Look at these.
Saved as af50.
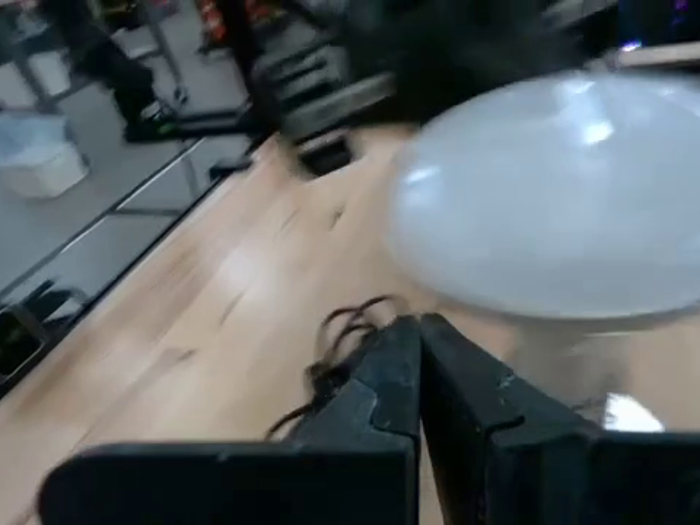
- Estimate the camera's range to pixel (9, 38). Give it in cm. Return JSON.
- {"value_cm": 261}
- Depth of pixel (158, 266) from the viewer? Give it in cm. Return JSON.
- {"value_cm": 44}
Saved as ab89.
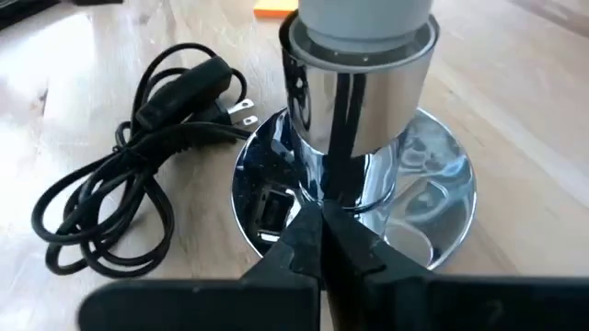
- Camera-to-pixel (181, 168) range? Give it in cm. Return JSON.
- {"value_cm": 17}
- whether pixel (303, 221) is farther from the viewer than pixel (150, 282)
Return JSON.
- {"value": true}
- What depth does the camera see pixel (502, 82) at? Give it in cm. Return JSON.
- {"value_cm": 15}
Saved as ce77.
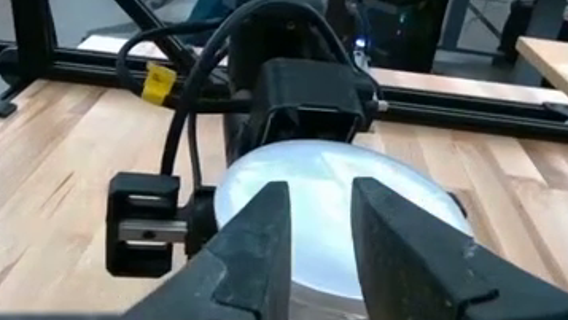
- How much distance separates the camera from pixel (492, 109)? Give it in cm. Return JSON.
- {"value_cm": 69}
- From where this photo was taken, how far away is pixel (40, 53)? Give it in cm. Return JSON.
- {"value_cm": 64}
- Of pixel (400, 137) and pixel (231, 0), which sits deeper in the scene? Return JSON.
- {"value": "pixel (400, 137)"}
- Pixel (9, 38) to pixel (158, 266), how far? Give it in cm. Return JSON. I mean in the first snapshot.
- {"value_cm": 298}
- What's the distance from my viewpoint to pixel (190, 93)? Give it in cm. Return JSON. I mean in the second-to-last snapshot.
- {"value_cm": 17}
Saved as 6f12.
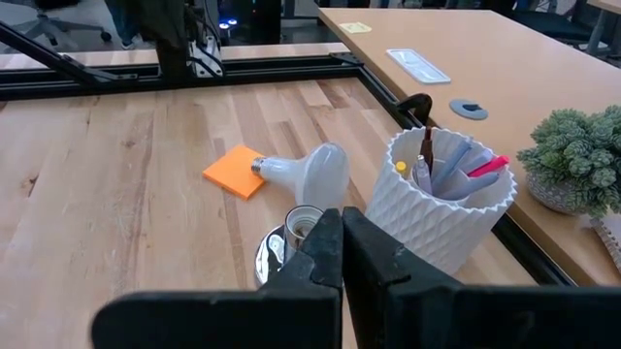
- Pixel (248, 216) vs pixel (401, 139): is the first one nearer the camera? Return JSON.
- {"value": false}
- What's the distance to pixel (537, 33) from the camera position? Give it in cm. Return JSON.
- {"value_cm": 108}
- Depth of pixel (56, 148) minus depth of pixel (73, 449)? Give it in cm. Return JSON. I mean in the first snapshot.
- {"value_cm": 228}
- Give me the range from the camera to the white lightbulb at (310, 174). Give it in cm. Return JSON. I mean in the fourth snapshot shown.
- {"value_cm": 33}
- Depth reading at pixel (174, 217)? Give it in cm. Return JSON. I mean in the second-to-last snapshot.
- {"value_cm": 25}
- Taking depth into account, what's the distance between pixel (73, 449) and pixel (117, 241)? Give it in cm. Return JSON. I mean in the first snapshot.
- {"value_cm": 191}
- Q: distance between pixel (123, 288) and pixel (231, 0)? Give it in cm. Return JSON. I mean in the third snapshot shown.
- {"value_cm": 22}
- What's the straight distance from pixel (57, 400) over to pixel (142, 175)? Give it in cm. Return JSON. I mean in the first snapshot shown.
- {"value_cm": 248}
